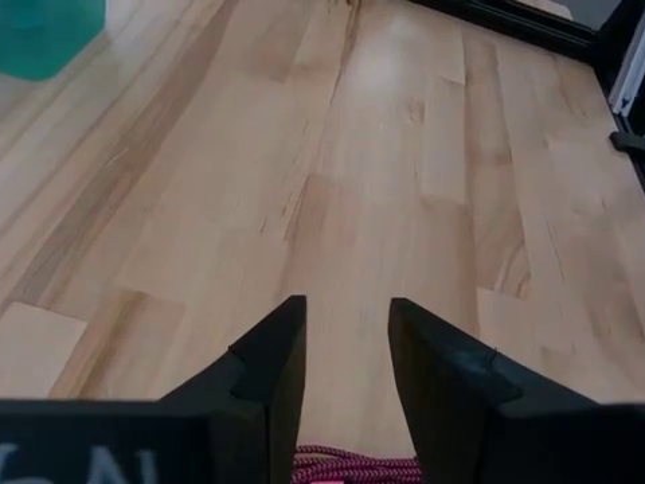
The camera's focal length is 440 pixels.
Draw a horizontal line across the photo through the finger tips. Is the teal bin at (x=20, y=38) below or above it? above
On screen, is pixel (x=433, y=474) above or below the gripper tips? below
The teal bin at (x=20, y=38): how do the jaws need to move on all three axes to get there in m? 0.217 left / 0.090 up / 0.236 forward
